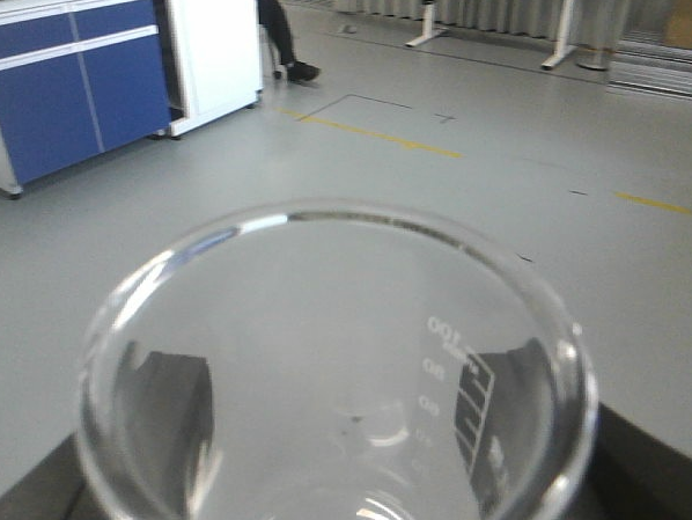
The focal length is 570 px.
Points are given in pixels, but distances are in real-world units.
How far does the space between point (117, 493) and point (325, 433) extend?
1.80 inches

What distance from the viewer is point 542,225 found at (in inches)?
86.49

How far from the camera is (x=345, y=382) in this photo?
0.382ft

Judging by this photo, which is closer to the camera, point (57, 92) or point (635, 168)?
point (57, 92)

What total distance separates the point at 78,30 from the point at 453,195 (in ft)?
5.277

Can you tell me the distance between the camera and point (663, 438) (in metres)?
1.390

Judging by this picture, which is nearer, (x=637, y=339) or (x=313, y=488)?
(x=313, y=488)

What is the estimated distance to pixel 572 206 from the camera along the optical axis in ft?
7.634

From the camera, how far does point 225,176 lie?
2472mm

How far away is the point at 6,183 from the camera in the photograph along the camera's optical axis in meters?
2.206

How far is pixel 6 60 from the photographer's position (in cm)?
198.8

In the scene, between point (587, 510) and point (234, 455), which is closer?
point (587, 510)

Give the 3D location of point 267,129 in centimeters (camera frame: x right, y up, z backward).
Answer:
(-40.3, 67.7, -293.8)

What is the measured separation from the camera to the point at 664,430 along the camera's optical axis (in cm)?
141.2

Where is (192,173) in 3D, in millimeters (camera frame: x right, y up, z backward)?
(-668, 379, -2484)

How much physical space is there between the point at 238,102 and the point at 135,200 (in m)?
1.041

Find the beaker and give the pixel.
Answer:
(339, 367)

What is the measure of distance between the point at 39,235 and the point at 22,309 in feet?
1.420
